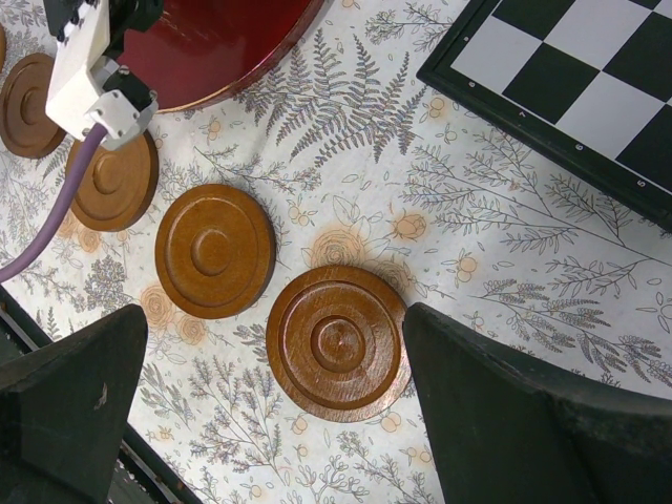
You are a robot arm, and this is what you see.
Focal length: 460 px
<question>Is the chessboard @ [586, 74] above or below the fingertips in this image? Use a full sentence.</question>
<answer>The chessboard @ [586, 74] appears above the fingertips in the image.</answer>
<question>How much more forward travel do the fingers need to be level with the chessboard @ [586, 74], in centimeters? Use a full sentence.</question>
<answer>Counting only the direction the gripper points, the chessboard @ [586, 74] is ahead of the jaw tips by 15.6 centimeters.</answer>
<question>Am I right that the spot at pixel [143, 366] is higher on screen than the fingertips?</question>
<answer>No.</answer>
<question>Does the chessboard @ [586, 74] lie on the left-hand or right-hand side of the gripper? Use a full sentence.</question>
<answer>To bring the tool in line with the chessboard @ [586, 74], nudge it right.</answer>
